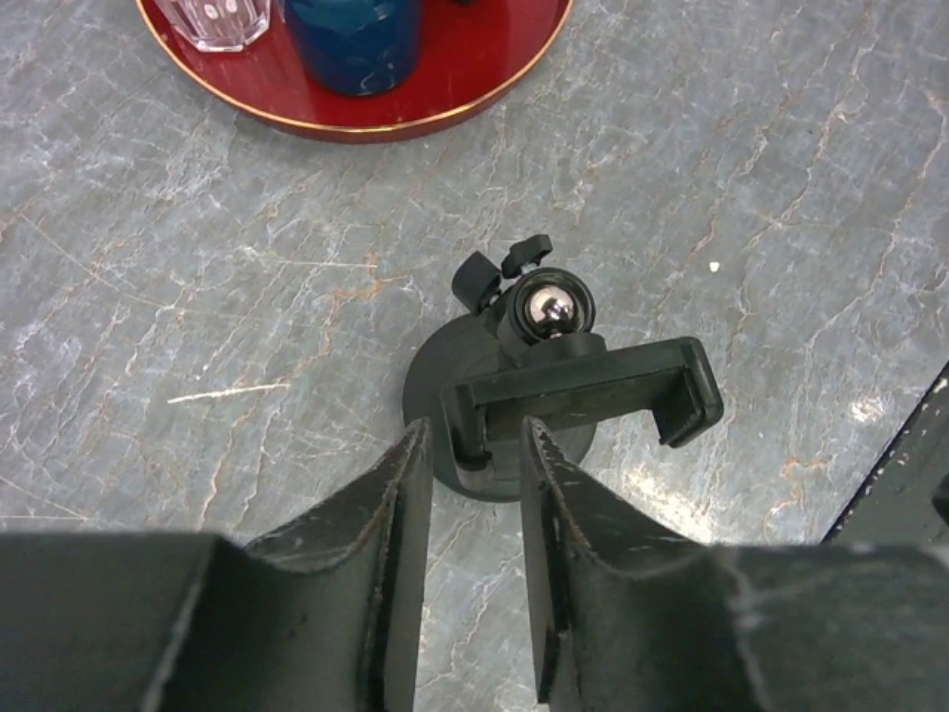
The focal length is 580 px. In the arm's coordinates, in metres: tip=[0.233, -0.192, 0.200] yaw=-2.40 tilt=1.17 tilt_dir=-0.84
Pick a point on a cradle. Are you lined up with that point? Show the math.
Cradle: pixel (475, 447)
Where the gripper would land if it went straight down: (476, 430)
Error right in the image ≈ -0.001 m
Error up in the image ≈ -0.004 m
Image right, in the arm's axes = (cos(yaw), sin(yaw)) = (cos(-2.40), sin(-2.40)) = (-0.737, -0.675)
Image up, in the arm's axes = (-sin(yaw), cos(yaw)) = (0.675, -0.737)
Move = error right × image right + error up × image up = -0.001 × (-0.737, -0.675) + (-0.004) × (0.675, -0.737) = (-0.002, 0.004) m
Target = tip + move = (0.233, -0.192) + (-0.002, 0.004) = (0.231, -0.188) m
Length of the move = √((-0.002)² + 0.004²) = 0.004 m
Lined up (within 0.02 m)? 0.004 < 0.02, so yes
